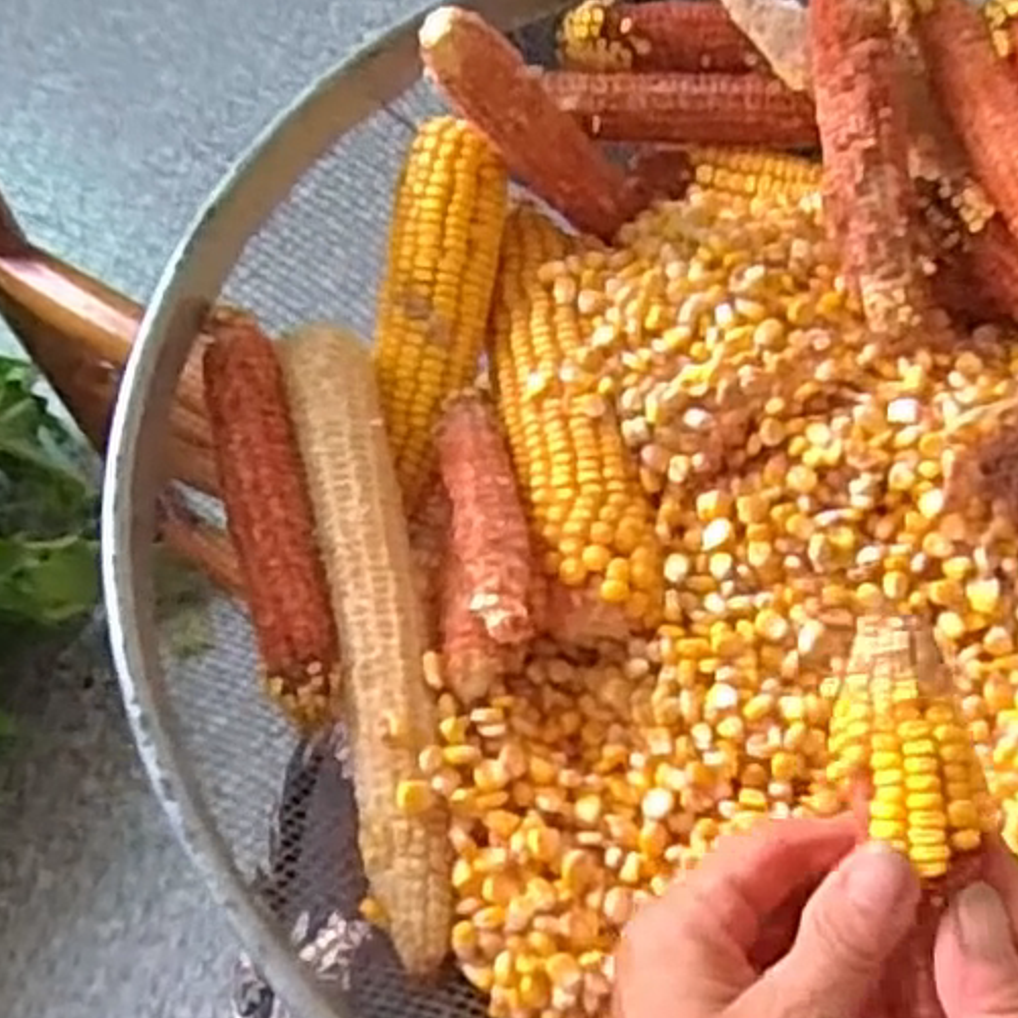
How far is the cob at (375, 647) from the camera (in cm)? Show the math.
Edge pixels: (330, 327), (432, 975)
True size ≈ 22.5 cm
Size in the image = sqrt((432 - 330)^2 + (975 - 327)^2) = 656 px
Focal length ≈ 1230 px
Depth = focal length * true size / size in the image = 1230 * 22.5 / 656 = 42.2 cm
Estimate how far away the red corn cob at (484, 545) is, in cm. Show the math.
Edge pixels: (475, 389), (480, 698)
True size ≈ 11.0 cm
Size in the image = sqrt((480 - 475)^2 + (698 - 389)^2) = 309 px
Depth = focal length * true size / size in the image = 1230 * 11.0 / 309 = 43.8 cm
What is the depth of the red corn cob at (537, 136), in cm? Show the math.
Edge pixels: (427, 14), (617, 232)
True size ≈ 11.3 cm
Size in the image = sqrt((617 - 427)^2 + (232 - 14)^2) = 289 px
Depth = focal length * true size / size in the image = 1230 * 11.3 / 289 = 48.1 cm
